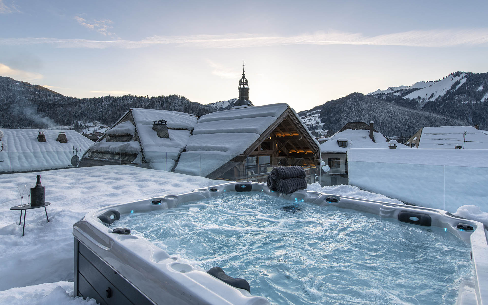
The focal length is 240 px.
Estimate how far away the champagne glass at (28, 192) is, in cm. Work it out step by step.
Edges: (26, 184), (29, 204)
Real span ≈ 25.9 cm
Span in pixels = sqrt((29 - 26)^2 + (204 - 184)^2) = 20 px
Distance from the camera = focal length * real span / span in pixels = 240 * 25.9 / 20 = 310.8 cm
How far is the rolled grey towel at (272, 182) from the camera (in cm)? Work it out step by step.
Edges: (270, 174), (271, 190)
Real span ≈ 30.0 cm
Span in pixels = sqrt((271 - 270)^2 + (190 - 174)^2) = 16 px
Distance from the camera = focal length * real span / span in pixels = 240 * 30.0 / 16 = 450.0 cm
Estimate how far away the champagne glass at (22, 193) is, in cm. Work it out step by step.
Edges: (18, 185), (21, 206)
Real span ≈ 26.1 cm
Span in pixels = sqrt((21 - 18)^2 + (206 - 185)^2) = 21 px
Distance from the camera = focal length * real span / span in pixels = 240 * 26.1 / 21 = 298.3 cm
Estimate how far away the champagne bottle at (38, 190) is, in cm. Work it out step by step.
Edges: (37, 174), (37, 205)
Real span ≈ 38.4 cm
Span in pixels = 205 - 174 = 31 px
Distance from the camera = focal length * real span / span in pixels = 240 * 38.4 / 31 = 297.3 cm
